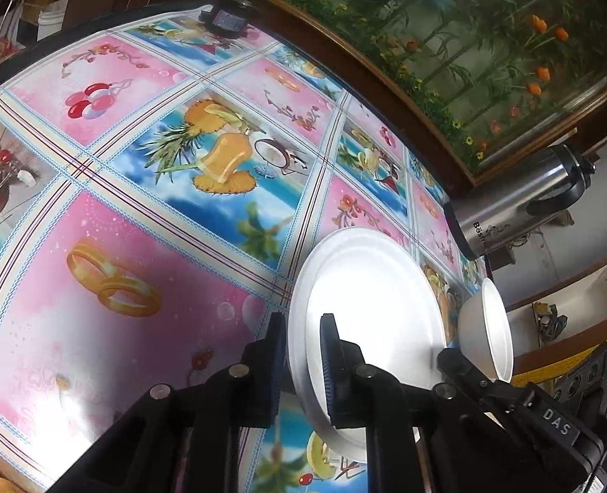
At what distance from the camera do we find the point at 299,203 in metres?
0.196

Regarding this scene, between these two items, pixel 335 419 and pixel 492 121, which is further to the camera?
pixel 492 121

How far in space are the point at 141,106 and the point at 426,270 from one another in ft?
1.062

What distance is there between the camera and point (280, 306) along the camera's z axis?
0.486ft

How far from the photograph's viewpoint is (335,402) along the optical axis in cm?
6.8

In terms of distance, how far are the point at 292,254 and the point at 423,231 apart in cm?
22.7

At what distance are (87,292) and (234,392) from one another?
3.26 inches

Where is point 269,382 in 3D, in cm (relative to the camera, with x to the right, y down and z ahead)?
(-1.1, 4.2, 7.4)

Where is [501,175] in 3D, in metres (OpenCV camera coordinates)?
(0.347, -0.128, 0.353)

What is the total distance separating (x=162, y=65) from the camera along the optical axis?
0.555 ft

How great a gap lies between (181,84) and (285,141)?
0.108 m

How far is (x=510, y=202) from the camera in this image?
0.333 metres

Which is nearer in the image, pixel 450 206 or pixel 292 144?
pixel 292 144

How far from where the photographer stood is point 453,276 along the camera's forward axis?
1.113 feet

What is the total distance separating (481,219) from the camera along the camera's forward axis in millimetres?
375

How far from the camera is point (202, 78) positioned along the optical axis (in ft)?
0.631

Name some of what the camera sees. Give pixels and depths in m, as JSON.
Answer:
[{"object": "steel thermos jug", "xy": [519, 202], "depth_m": 0.320}, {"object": "white foam plate", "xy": [373, 296], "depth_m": 0.163}, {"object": "patterned tablecloth", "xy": [135, 202], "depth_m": 0.119}]

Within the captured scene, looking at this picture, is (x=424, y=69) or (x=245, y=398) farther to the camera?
(x=424, y=69)
